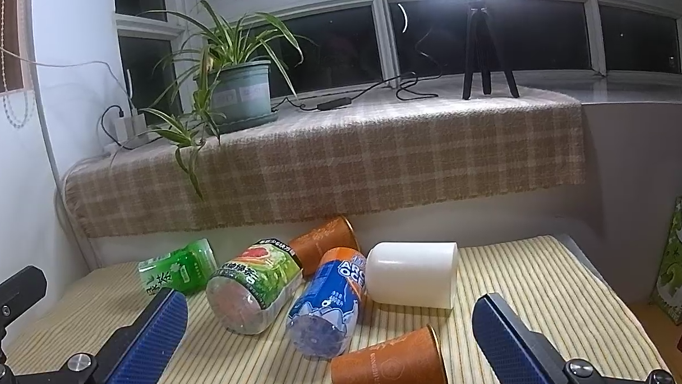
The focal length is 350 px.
A shout from the camera bounces off each object. Which of the orange paper cup at pixel column 400, row 373 or the white cup at pixel column 406, row 274 sends its echo back quicker? The orange paper cup.
Picture a shutter sliding down over the image from the top. Which gets covered first: the white cup at pixel column 406, row 274 or the orange paper cup at pixel column 400, row 373? The white cup.
